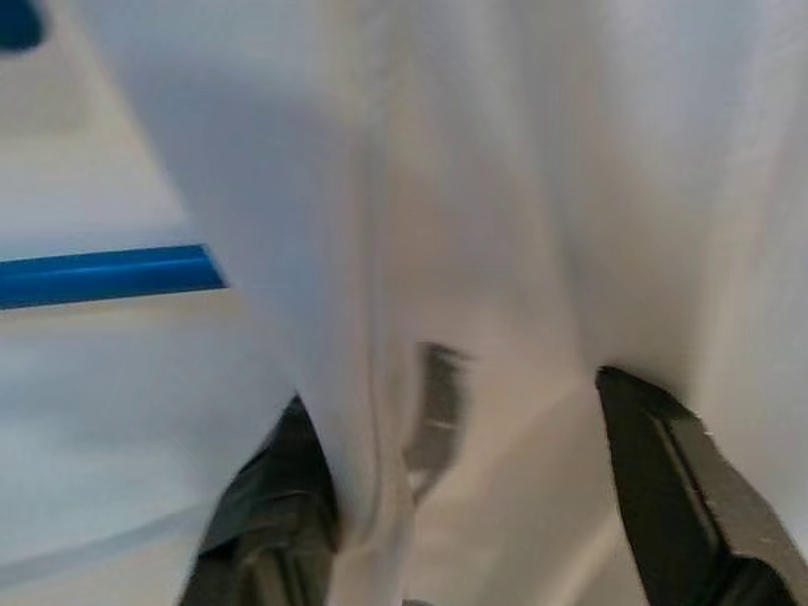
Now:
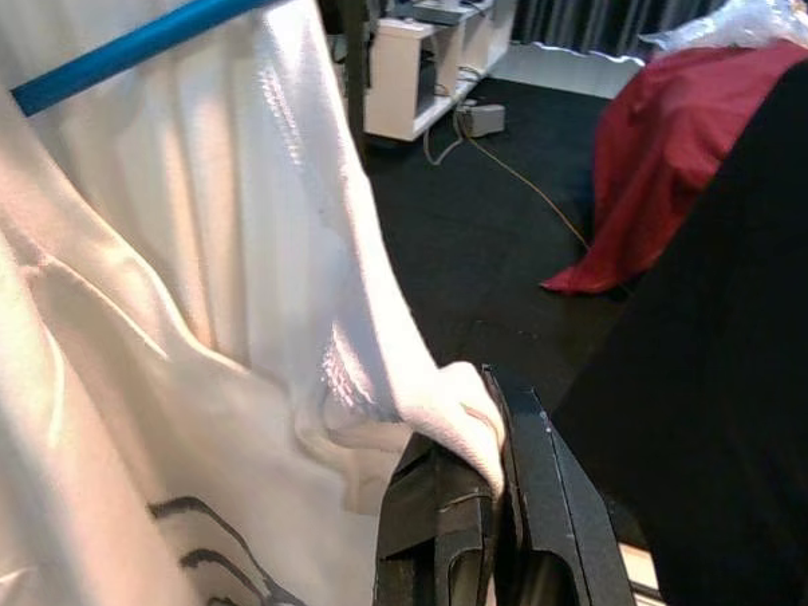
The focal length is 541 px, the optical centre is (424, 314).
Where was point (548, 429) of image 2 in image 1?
on the gripper
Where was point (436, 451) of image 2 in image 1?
on the gripper
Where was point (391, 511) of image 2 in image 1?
on the gripper
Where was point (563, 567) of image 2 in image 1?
on the gripper
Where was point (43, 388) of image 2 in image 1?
out of view
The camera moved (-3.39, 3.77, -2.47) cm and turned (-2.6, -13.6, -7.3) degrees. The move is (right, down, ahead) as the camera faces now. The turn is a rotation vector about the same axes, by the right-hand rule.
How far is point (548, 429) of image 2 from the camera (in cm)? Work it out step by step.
Match in image 1: it moves with the camera, so can't triangulate
Depth by eye ~ 8.0 cm
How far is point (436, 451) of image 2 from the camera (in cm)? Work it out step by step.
Match in image 1: it moves with the camera, so can't triangulate
Depth by eye ~ 7.5 cm
